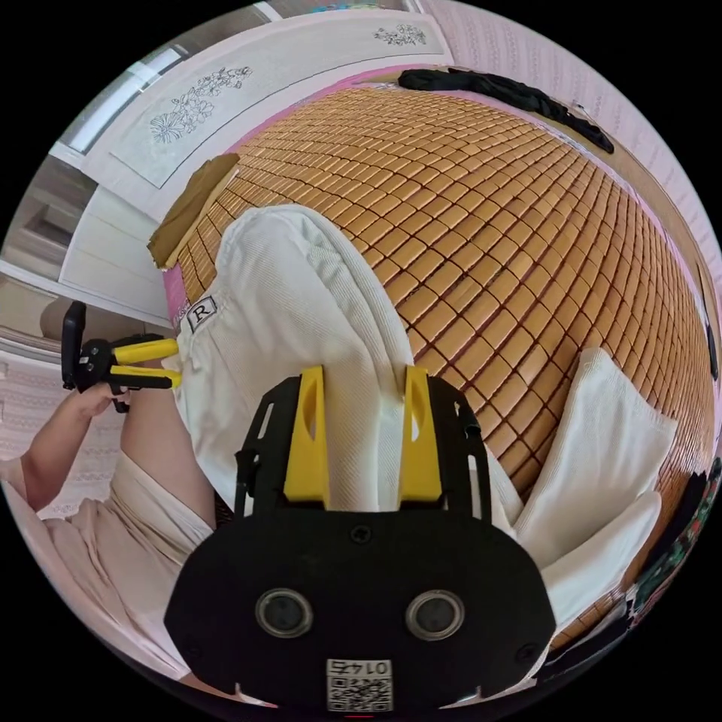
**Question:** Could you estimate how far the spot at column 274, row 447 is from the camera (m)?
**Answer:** 0.072 meters

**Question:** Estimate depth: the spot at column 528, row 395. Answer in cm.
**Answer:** 13.8 centimeters

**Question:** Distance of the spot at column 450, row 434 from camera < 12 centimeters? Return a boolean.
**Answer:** True

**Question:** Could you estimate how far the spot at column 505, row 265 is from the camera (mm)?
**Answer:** 152 millimeters

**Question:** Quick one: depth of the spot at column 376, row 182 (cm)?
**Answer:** 19.6 centimeters

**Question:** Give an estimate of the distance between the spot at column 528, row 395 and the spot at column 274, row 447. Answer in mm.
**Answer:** 179 millimeters

